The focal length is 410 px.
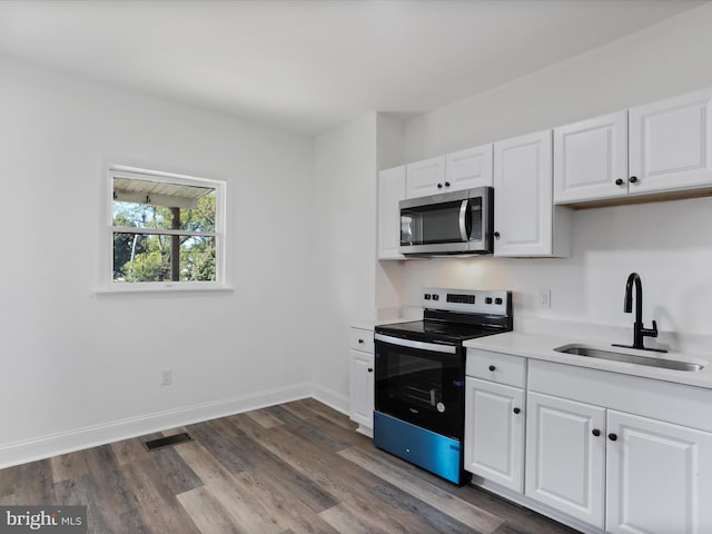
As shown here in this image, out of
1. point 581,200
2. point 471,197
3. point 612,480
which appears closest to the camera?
point 612,480

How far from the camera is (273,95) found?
3145mm

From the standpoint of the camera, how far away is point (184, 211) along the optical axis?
345cm

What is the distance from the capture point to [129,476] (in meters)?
2.49

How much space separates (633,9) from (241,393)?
149 inches

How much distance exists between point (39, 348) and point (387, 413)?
2360 millimetres

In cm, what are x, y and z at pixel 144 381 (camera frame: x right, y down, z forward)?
(-162, 87, 315)

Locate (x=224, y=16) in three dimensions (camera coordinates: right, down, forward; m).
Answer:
(-0.69, -1.31, 2.15)

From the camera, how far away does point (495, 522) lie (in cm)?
206

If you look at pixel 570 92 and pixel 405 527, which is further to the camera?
pixel 570 92

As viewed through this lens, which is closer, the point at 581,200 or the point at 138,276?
the point at 581,200

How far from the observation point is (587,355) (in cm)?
230

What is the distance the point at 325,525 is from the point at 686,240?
2330mm

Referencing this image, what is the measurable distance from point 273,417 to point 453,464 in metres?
1.69

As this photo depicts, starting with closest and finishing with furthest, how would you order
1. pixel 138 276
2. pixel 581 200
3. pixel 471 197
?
pixel 581 200 → pixel 471 197 → pixel 138 276

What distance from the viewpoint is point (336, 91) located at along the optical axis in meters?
3.08

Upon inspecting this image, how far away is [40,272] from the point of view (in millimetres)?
2717

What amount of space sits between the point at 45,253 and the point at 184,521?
194 cm

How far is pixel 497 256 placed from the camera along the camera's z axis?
2.65m

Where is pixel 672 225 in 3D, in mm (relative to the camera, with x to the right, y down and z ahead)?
(1655, -218, 2148)

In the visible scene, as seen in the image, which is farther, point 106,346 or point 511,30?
point 106,346

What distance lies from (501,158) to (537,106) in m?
0.51

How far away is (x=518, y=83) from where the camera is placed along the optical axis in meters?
2.82
